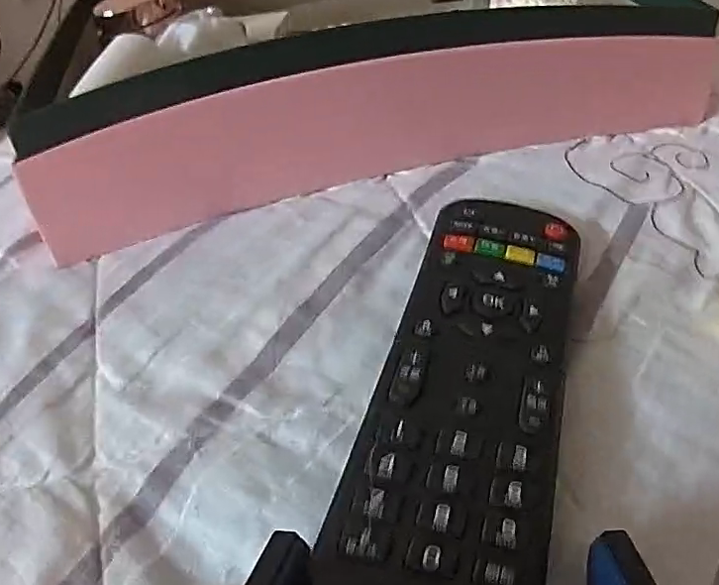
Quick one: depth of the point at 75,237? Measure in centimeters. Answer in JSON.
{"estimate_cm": 19.7}
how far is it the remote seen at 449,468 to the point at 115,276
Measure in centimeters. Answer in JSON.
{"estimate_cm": 13.2}
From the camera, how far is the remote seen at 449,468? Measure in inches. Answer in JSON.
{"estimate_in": 4.5}
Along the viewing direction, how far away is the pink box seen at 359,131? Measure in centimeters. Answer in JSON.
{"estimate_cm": 20.7}
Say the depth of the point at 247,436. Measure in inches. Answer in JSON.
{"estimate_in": 5.6}
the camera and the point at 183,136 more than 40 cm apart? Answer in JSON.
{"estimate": false}
